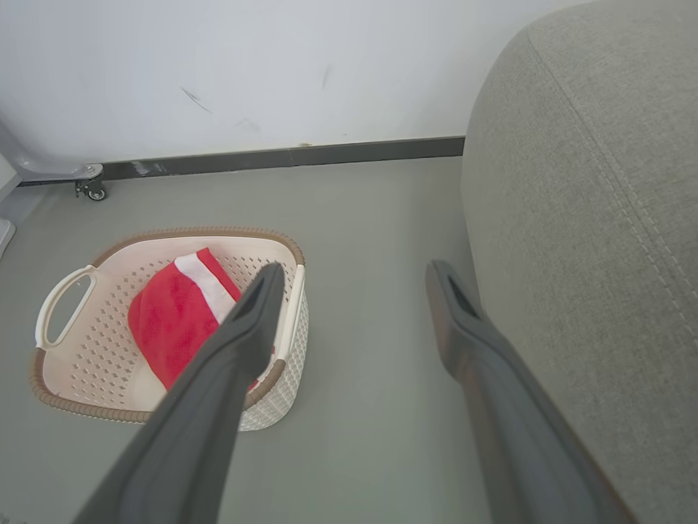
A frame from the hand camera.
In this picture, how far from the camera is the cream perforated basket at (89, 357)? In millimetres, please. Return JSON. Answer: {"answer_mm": 431}
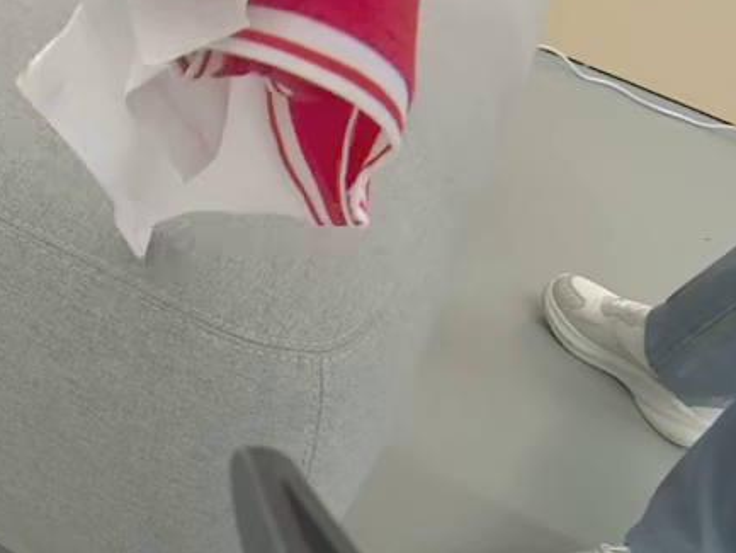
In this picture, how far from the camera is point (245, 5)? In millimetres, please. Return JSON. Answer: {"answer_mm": 231}
